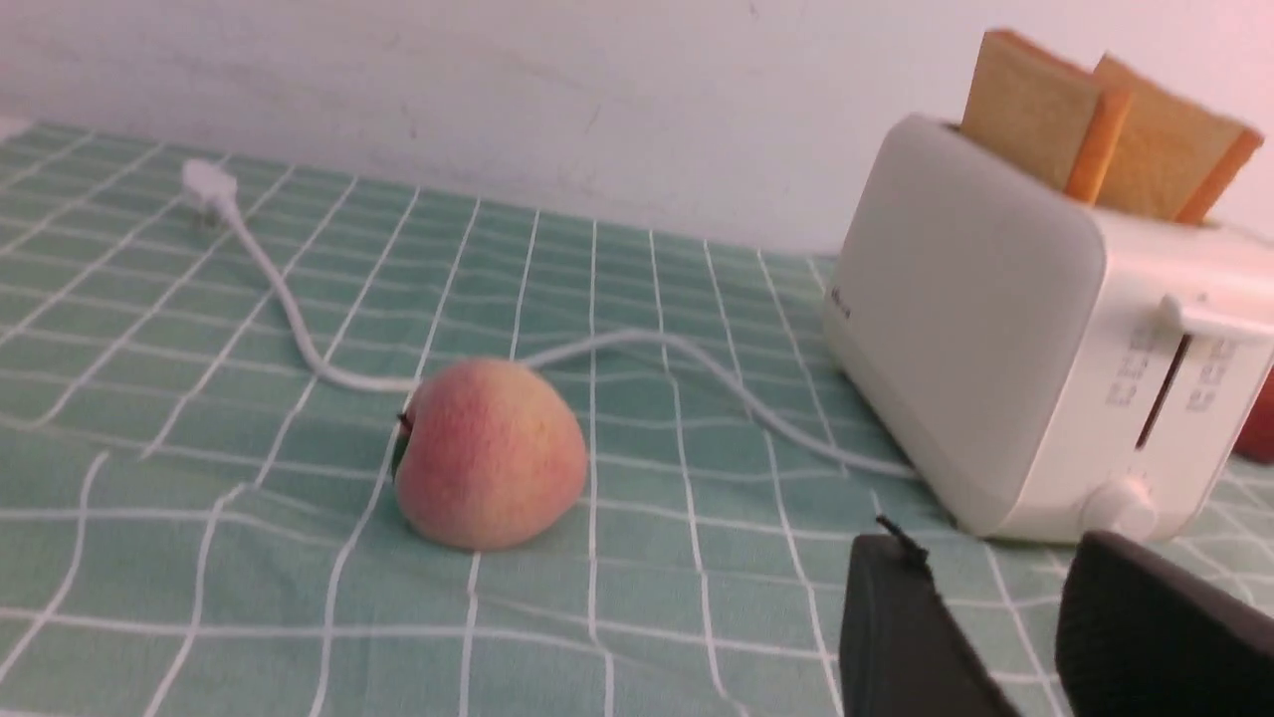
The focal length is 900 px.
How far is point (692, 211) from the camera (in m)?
0.756
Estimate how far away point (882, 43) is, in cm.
69.8
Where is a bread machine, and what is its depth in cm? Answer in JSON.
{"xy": [1005, 329], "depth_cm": 42.1}
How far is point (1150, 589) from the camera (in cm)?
9.9
